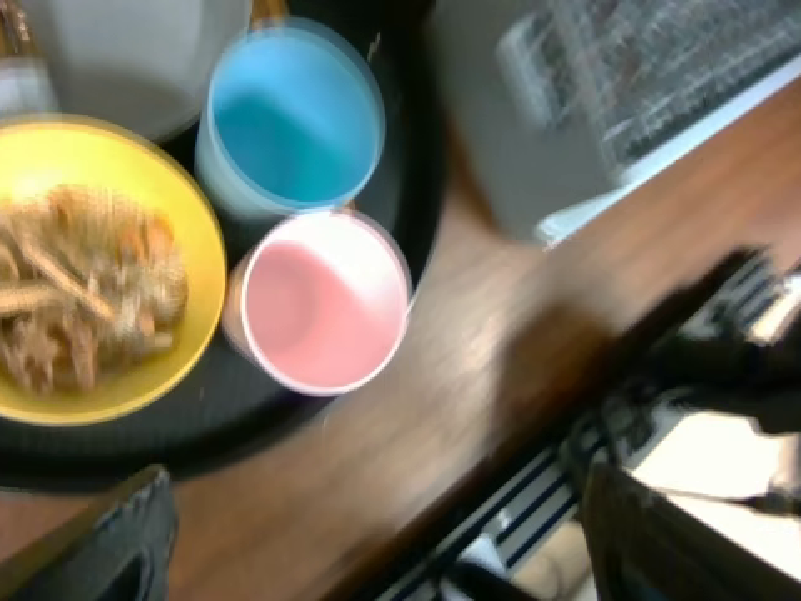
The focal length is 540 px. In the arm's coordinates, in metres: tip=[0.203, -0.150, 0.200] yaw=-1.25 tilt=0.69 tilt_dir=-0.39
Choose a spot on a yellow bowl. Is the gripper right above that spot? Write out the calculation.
Yellow bowl: pixel (5, 161)
Spot straight below the gripper: (185, 382)
Error right in the picture ~ -0.079 m
Error up in the picture ~ 0.097 m
Picture right, in the arm's axes = (cos(yaw), sin(yaw)) = (cos(-1.25), sin(-1.25)) = (0.315, -0.949)
Picture up, in the arm's axes = (-sin(yaw), cos(yaw)) = (0.949, 0.315)
Move = error right * picture right + error up * picture up = -0.079 * (0.315, -0.949) + 0.097 * (0.949, 0.315) = (0.067, 0.106) m
Target = tip + move = (0.203, -0.150) + (0.067, 0.106) = (0.270, -0.044) m
Distance to move = sqrt(0.067**2 + 0.106**2) = 0.125 m
Lined up (within 0.02 m)? 0.125 >= 0.02, so no
